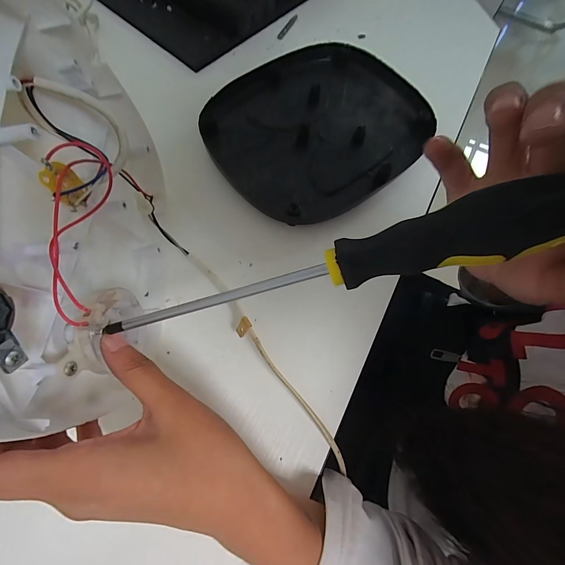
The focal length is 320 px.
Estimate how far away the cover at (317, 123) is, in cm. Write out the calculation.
Edges: (232, 187), (394, 70)
Actual size ≈ 20.7 cm
Size in pixels = √((394 − 232)² + (187 − 70)²) = 200 px
Depth = focal length × actual size ÷ size in pixels = 320 × 20.7 ÷ 200 = 33.1 cm
